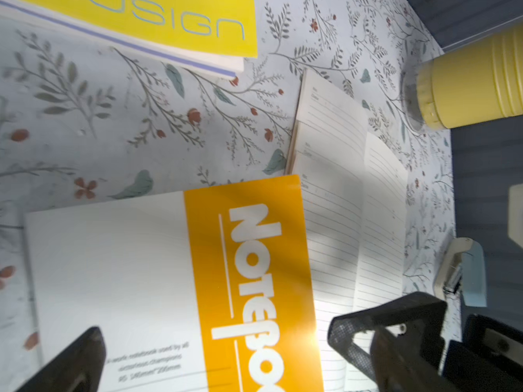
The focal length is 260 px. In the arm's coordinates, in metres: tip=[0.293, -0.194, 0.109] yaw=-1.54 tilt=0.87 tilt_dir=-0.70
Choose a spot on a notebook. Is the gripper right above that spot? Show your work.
Notebook: at (133, 284)
Spot straight below the gripper: (178, 310)
Error right in the image ≈ -0.016 m
Error up in the image ≈ 0.011 m
Image right, in the arm's axes = (cos(yaw), sin(yaw)) = (cos(-1.54), sin(-1.54)) = (0.031, -1.000)
Image up, in the arm's axes = (-sin(yaw), cos(yaw)) = (1.000, 0.031)
Move = error right × image right + error up × image up = -0.016 × (0.031, -1.000) + 0.011 × (1.000, 0.031) = (0.011, 0.016) m
Goal = tip + move = (0.293, -0.194) + (0.011, 0.016) = (0.304, -0.178) m
Length of the move = √(0.011² + 0.016²) = 0.019 m
Lined up (within 0.02 m)? 0.019 < 0.02, so yes
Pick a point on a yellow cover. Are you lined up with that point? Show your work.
Yellow cover: at (175, 1)
Spot straight below the gripper: (178, 310)
Error right in the image ≈ 0.000 m
Error up in the image ≈ 0.170 m
Image right, in the arm's axes = (cos(yaw), sin(yaw)) = (cos(-1.54), sin(-1.54)) = (0.031, -1.000)
Image up, in the arm's axes = (-sin(yaw), cos(yaw)) = (1.000, 0.031)
Move = error right × image right + error up × image up = 0.000 × (0.031, -1.000) + 0.170 × (1.000, 0.031) = (0.170, 0.005) m
Goal = tip + move = (0.293, -0.194) + (0.170, 0.005) = (0.463, -0.189) m
Length of the move = √(0.170² + 0.005²) = 0.170 m
Lined up (within 0.02 m)? 0.170 ≥ 0.02, so no
